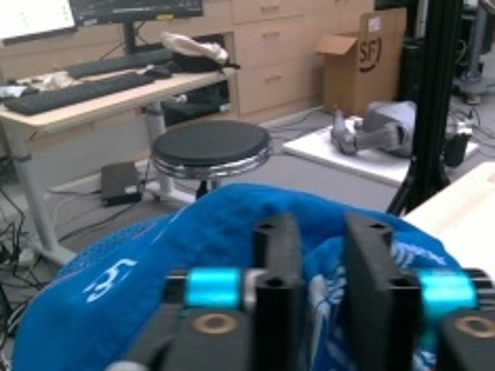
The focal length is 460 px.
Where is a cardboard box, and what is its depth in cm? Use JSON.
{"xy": [361, 53], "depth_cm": 289.0}
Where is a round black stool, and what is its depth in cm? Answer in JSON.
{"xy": [207, 152], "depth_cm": 113.0}
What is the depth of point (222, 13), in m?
2.630
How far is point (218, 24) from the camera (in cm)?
263.5
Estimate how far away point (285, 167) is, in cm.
241.9
